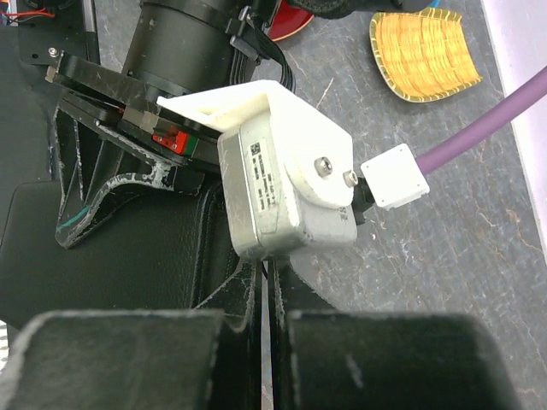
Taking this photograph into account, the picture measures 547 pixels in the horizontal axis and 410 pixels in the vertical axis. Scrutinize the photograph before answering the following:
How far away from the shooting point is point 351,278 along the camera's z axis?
48.1 centimetres

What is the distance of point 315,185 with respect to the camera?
0.09 m

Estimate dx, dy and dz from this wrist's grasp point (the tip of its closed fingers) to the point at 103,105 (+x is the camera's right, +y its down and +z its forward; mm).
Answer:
(-76, -67, 4)

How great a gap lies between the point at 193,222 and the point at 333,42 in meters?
0.50

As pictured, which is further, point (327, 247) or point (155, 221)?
point (155, 221)

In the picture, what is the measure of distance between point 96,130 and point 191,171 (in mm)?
53

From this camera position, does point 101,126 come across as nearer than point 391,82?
Yes

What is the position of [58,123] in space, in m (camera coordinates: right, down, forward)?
(-0.110, -0.043, 0.171)

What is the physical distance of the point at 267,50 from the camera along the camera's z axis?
0.525ft

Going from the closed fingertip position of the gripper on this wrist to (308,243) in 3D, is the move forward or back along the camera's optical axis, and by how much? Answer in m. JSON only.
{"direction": "back", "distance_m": 0.058}

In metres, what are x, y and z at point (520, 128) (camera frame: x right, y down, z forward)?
(0.475, -0.148, 0.632)

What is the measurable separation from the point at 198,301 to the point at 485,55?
748 mm

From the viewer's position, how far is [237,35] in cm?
14.2

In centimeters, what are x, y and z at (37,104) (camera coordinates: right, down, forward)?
(-27.8, -12.0, 39.0)

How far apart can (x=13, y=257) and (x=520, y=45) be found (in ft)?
2.74

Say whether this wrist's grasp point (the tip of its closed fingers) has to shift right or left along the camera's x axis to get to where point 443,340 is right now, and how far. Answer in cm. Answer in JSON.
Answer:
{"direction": "right", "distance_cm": 1.9}

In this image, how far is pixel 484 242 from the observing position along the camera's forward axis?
0.57m

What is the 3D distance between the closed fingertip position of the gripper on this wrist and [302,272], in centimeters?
32.2

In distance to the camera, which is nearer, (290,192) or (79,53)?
(290,192)

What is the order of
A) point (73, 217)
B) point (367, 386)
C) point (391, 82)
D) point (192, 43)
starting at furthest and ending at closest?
point (391, 82), point (73, 217), point (192, 43), point (367, 386)

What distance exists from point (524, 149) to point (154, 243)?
72.5cm

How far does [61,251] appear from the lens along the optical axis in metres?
0.20

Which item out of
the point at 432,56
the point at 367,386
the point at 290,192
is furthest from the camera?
the point at 432,56

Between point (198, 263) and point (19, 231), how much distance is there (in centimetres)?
16.9

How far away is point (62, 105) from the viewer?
6.46 inches

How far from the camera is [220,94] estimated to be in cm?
9.6

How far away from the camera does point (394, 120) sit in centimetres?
54.9
